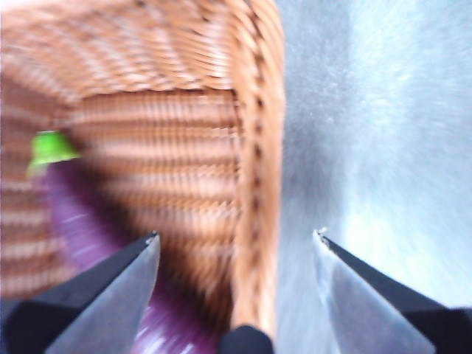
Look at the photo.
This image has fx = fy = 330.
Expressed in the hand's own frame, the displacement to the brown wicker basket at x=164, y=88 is 5 cm left, 5 cm up and 9 cm forward.
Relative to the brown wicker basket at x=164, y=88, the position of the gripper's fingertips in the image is lower.
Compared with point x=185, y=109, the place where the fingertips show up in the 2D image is lower.
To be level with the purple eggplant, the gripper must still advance 3 cm.
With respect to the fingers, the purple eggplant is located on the left.
